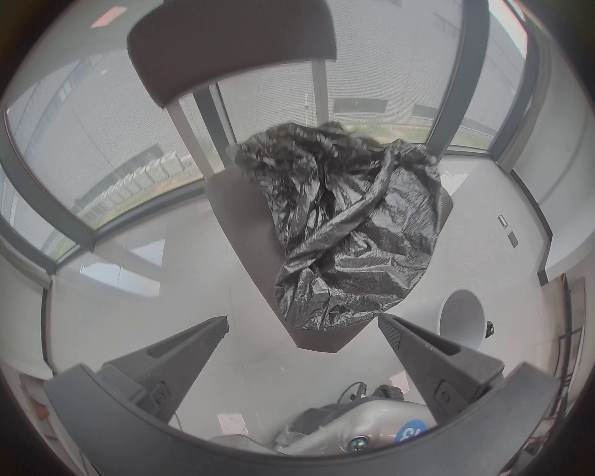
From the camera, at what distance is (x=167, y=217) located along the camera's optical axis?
80.8 cm

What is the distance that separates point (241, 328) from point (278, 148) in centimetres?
60.2

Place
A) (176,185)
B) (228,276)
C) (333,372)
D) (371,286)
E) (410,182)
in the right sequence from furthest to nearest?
1. (176,185)
2. (228,276)
3. (333,372)
4. (410,182)
5. (371,286)

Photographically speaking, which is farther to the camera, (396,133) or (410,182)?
(396,133)

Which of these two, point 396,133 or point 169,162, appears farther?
point 396,133

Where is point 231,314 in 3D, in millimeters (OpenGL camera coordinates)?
(-259, -296, -565)

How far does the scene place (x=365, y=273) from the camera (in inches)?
6.89

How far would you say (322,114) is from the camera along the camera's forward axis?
0.37 m

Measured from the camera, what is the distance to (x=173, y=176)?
0.77 metres

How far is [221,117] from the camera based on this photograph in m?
0.53

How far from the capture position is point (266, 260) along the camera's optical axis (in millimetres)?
196

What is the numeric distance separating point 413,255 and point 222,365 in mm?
692

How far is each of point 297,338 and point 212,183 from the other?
0.30 metres

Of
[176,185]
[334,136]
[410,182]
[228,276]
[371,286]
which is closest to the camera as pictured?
[371,286]

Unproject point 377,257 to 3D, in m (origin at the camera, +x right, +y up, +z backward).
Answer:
(0.098, -0.024, -0.185)

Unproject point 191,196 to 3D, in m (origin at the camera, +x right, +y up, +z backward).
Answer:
(-0.631, 0.246, -0.838)

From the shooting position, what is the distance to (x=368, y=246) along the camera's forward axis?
19.3cm

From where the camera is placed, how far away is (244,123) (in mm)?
675

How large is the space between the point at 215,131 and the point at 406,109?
1.14 metres

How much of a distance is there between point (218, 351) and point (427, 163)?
2.698ft

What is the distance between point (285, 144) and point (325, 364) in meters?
0.64

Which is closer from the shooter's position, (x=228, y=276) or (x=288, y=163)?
(x=288, y=163)

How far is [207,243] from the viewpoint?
2.339 feet
